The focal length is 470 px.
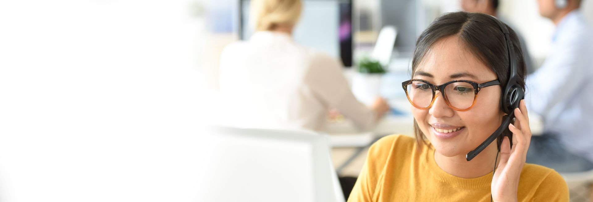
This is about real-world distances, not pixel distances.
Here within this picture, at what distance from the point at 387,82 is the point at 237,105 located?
1587 mm

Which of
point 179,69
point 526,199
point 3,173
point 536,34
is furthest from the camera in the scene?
point 536,34

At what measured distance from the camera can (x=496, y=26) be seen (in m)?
0.76

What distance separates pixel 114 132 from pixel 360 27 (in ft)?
17.2

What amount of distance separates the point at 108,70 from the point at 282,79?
1675 millimetres

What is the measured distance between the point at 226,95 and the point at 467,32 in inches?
43.6

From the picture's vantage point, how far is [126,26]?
3.34 m

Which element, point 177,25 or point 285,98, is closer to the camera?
point 285,98

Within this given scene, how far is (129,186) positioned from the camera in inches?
18.5

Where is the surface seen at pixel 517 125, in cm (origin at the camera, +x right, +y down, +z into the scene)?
(36, 4, 76)

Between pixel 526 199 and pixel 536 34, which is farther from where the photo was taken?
pixel 536 34

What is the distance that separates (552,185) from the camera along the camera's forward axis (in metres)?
0.76

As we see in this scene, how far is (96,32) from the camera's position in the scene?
2.75 metres

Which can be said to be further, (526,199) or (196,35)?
(196,35)

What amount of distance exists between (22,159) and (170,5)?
312 cm

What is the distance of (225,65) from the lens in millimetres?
1706

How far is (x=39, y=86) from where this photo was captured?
7.06 feet

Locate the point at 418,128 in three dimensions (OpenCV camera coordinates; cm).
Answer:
(24, 5, 91)

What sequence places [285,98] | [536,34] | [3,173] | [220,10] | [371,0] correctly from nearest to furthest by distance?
[285,98], [3,173], [220,10], [536,34], [371,0]

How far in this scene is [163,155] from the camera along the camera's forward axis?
46cm

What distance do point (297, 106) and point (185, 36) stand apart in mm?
2185

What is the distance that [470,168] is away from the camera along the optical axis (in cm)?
83

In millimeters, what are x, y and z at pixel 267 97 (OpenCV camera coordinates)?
(-99, -12, 1614)
